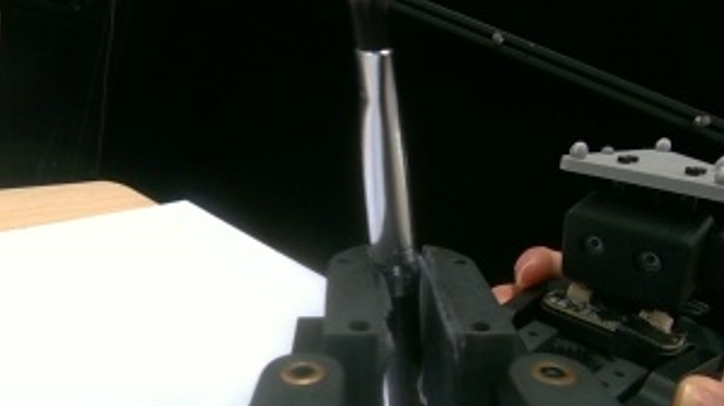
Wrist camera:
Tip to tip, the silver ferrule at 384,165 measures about 39 mm.
